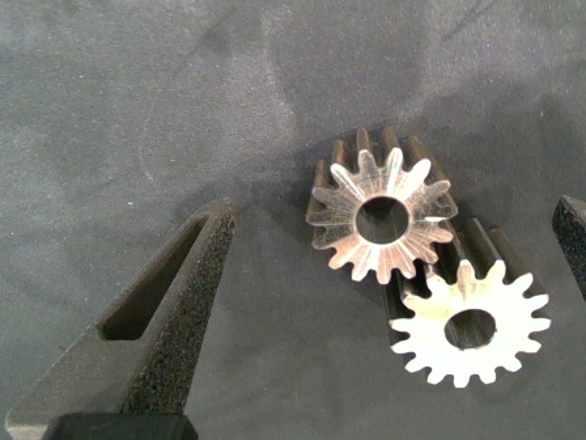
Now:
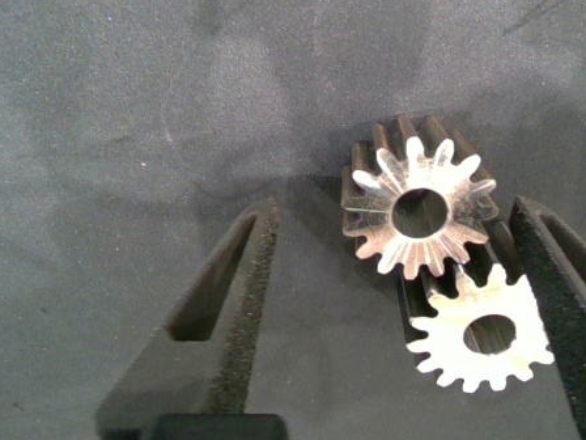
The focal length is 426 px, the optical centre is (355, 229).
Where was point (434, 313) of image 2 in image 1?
[412, 314]
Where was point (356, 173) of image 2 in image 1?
[314, 190]
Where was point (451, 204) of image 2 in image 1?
[411, 208]
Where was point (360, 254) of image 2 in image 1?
[332, 265]
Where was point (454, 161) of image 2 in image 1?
[405, 168]
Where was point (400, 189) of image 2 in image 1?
[360, 199]
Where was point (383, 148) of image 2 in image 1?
[337, 163]
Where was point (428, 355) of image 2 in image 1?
[413, 355]
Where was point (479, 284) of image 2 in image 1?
[450, 282]
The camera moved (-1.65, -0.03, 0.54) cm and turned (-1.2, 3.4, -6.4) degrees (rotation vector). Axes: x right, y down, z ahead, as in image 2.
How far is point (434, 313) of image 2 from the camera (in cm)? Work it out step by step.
Match in image 1: (412, 314)
Lens distortion: small
Without the rotation = (412, 314) rotated by (1.2, -3.4, 6.4) degrees = (377, 309)
Shift in x = 377 - 434 = -57 px
Pixels from centre = 377 - 355 = 22 px
Depth = (focal length · move right - pixels from centre · move ahead) / shift = (426 · (-1.65) - 22 · 0.54) / (-57) = (-702.9 - 11.88) / (-57) = -714.78 / (-57) = 12.5 cm
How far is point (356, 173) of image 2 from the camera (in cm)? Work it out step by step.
Match in image 1: (314, 190)
Lens distortion: small
Without the rotation = (314, 190) rotated by (1.2, -3.4, 6.4) degrees = (293, 175)
Shift in x = 293 - 356 = -63 px
Pixels from centre = 293 - 355 = -62 px
Depth = (focal length · move right - pixels from centre · move ahead) / shift = (426 · (-1.65) - (-62) · 0.54) / (-63) = (-702.9 - (-33.48)) / (-63) = -669.42 / (-63) = 10.6 cm
